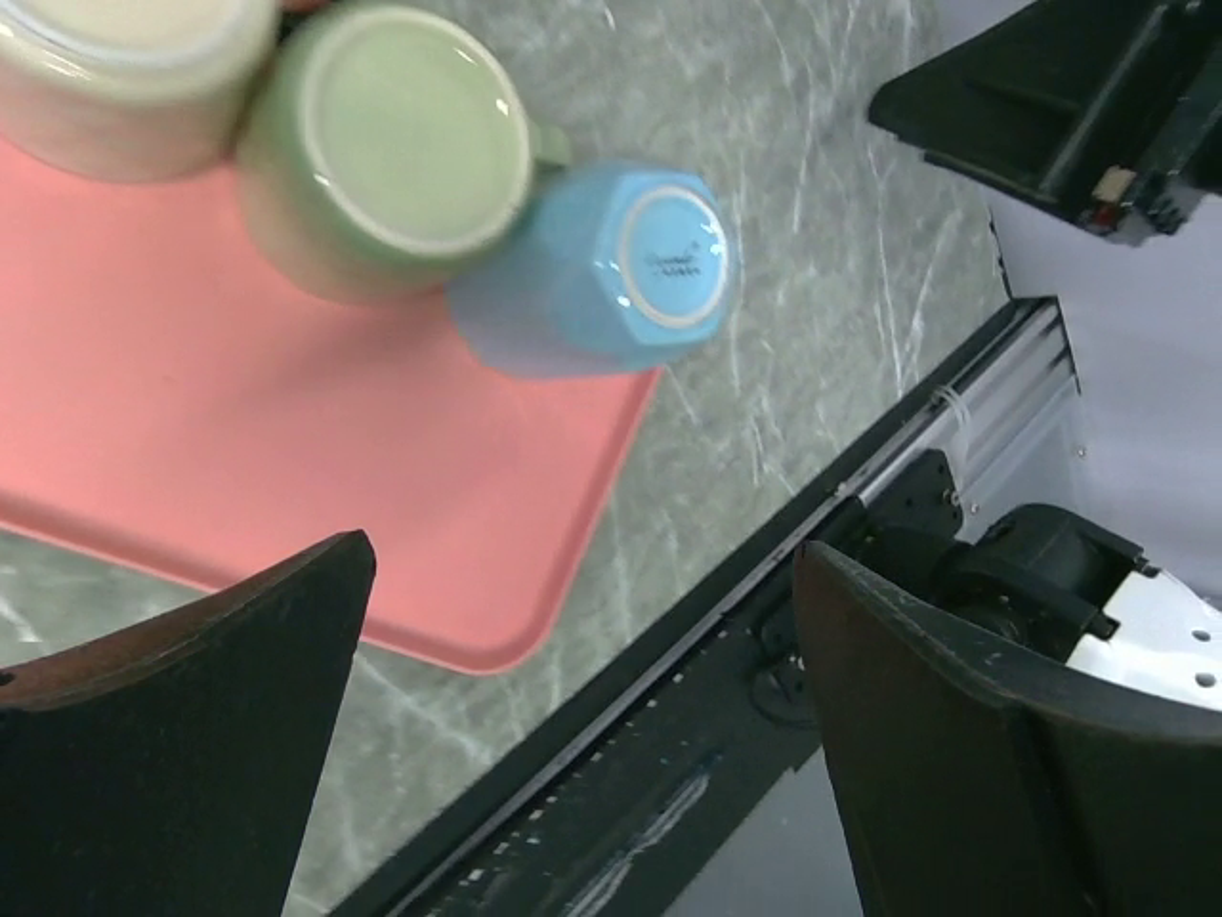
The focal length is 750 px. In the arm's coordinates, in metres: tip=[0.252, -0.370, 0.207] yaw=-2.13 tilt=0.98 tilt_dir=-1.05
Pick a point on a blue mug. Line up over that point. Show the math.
Blue mug: pixel (613, 276)
Going straight down, the gripper lands at: (332, 482)
Error right in the image ≈ 0.060 m
Error up in the image ≈ 0.073 m
Image right, in the arm's axes = (cos(yaw), sin(yaw)) = (cos(-2.13), sin(-2.13)) = (-0.531, -0.848)
Image up, in the arm's axes = (-sin(yaw), cos(yaw)) = (0.848, -0.531)
Move = error right · image right + error up · image up = 0.060 · (-0.531, -0.848) + 0.073 · (0.848, -0.531) = (0.030, -0.090) m
Goal = tip + move = (0.252, -0.370) + (0.030, -0.090) = (0.282, -0.460) m
Distance to move = √(0.030² + (-0.090)²) = 0.095 m
Already lined up (within 0.02 m)? 0.095 ≥ 0.02, so no
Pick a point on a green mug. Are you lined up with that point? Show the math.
Green mug: pixel (392, 151)
Going straight down, the gripper lands at: (332, 482)
Error right in the image ≈ -0.006 m (measured parallel to the ground, though from here the point appears right of the landing spot)
Error up in the image ≈ 0.105 m
Image right, in the arm's axes = (cos(yaw), sin(yaw)) = (cos(-2.13), sin(-2.13)) = (-0.531, -0.848)
Image up, in the arm's axes = (-sin(yaw), cos(yaw)) = (0.848, -0.531)
Move = error right · image right + error up · image up = -0.006 · (-0.531, -0.848) + 0.105 · (0.848, -0.531) = (0.092, -0.051) m
Goal = tip + move = (0.252, -0.370) + (0.092, -0.051) = (0.344, -0.421) m
Distance to move = √(0.092² + (-0.051)²) = 0.105 m
Lined up (within 0.02 m)? 0.105 ≥ 0.02, so no
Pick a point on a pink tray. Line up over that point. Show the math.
Pink tray: pixel (205, 419)
Going straight down, the gripper lands at: (332, 482)
Error right in the image ≈ -0.046 m
Error up in the image ≈ 0.025 m
Image right, in the arm's axes = (cos(yaw), sin(yaw)) = (cos(-2.13), sin(-2.13)) = (-0.531, -0.848)
Image up, in the arm's axes = (-sin(yaw), cos(yaw)) = (0.848, -0.531)
Move = error right · image right + error up · image up = -0.046 · (-0.531, -0.848) + 0.025 · (0.848, -0.531) = (0.046, 0.026) m
Goal = tip + move = (0.252, -0.370) + (0.046, 0.026) = (0.298, -0.344) m
Distance to move = √(0.046² + 0.026²) = 0.053 m
Already lined up (within 0.02 m)? 0.053 ≥ 0.02, so no
